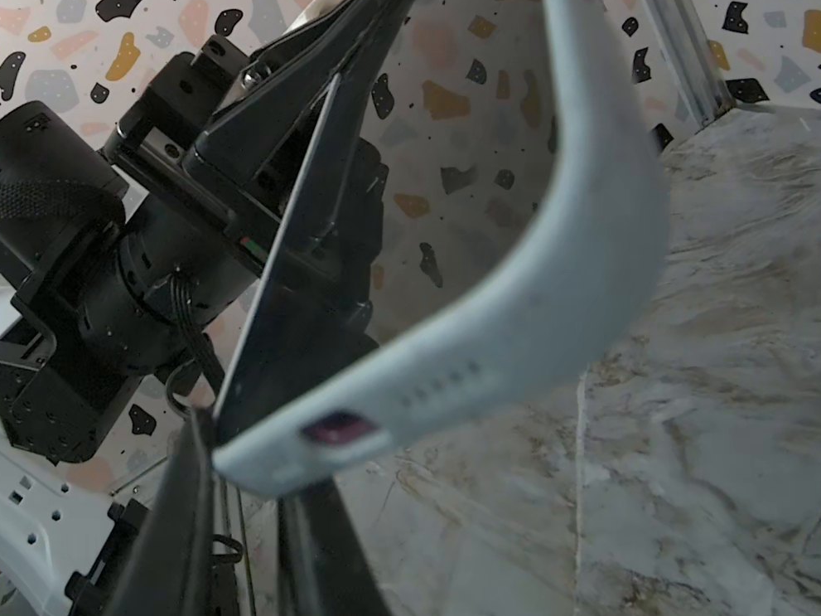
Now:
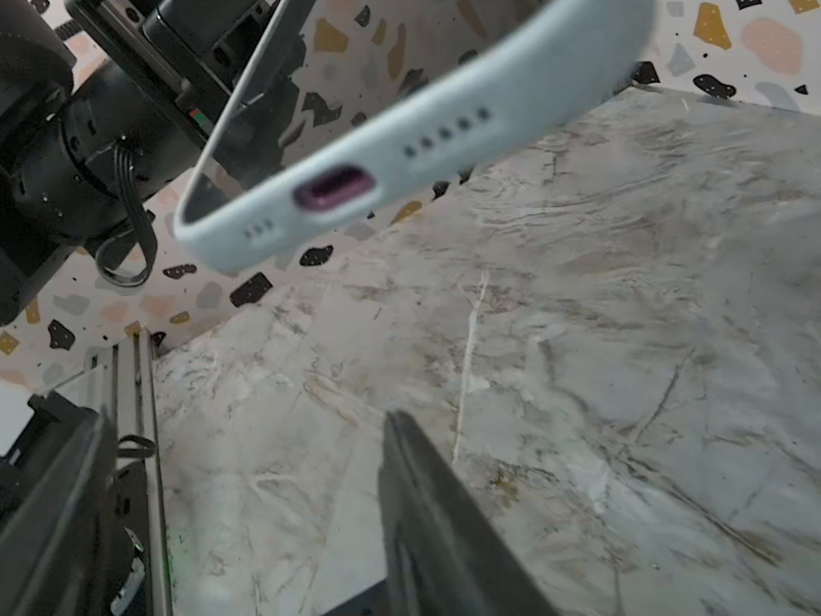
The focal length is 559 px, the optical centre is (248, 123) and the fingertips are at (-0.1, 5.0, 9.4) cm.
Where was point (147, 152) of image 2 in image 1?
[203, 281]
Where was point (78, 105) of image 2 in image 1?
[131, 238]
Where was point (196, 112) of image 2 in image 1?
[246, 240]
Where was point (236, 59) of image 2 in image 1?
[281, 182]
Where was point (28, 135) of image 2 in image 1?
[89, 267]
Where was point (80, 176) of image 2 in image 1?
[141, 309]
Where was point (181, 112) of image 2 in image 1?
[231, 241]
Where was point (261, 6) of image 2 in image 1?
[302, 124]
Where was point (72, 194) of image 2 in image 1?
[135, 326]
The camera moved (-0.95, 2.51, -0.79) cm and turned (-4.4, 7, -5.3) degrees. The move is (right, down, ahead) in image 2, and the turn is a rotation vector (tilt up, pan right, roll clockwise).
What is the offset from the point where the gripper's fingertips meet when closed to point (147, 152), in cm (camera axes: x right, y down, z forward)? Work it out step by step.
In image 1: (203, 281)
Lens distortion: small, but non-square pixels can throw off triangulation
Depth ≈ 21.9 cm
Right of the camera = (x − centre x) × depth ÷ focal length = (147 − 248) × 21.9 ÷ 559 = -4.0 cm
Down from the camera = (y − centre y) × depth ÷ focal length = (152 − 123) × 21.9 ÷ 559 = 1.1 cm
From the fingertips = (right, down, depth) − fingertips = (-4.0, 1.1, 21.9) − (-0.1, 5.0, 9.4) = (-3.9, -3.9, 12.5) cm
Between the fingers? no
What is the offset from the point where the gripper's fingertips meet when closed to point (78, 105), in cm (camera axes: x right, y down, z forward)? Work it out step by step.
In image 1: (131, 238)
Lens distortion: small, but non-square pixels can throw off triangulation
Depth ≈ 22.9 cm
Right of the camera = (x − centre x) × depth ÷ focal length = (78 − 248) × 22.9 ÷ 559 = -7.0 cm
Down from the camera = (y − centre y) × depth ÷ focal length = (105 − 123) × 22.9 ÷ 559 = -0.7 cm
From the fingertips = (right, down, depth) − fingertips = (-7.0, -0.7, 22.9) − (-0.1, 5.0, 9.4) = (-6.9, -5.7, 13.5) cm
Between the fingers? no
